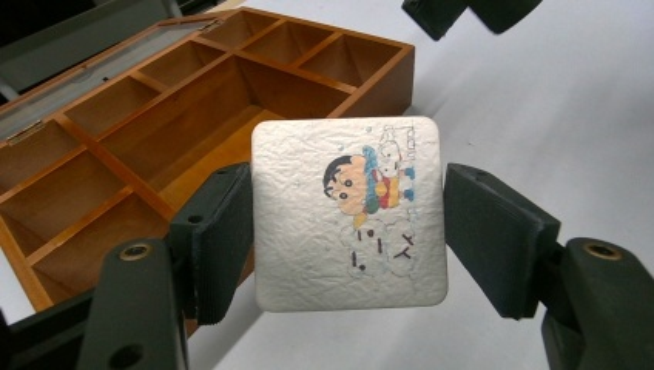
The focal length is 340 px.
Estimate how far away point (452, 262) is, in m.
0.183
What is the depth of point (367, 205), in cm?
9.3
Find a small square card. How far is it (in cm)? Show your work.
Position in the image: (347, 181)
Opposite edges: (345, 120), (352, 308)
Apparent size = √((352 − 345)² + (308 − 120)²) = 188 px
Actual size ≈ 5.3 cm
Depth = focal length × actual size ÷ apparent size = 340 × 5.3 ÷ 188 = 9.6 cm
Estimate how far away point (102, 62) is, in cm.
40.1
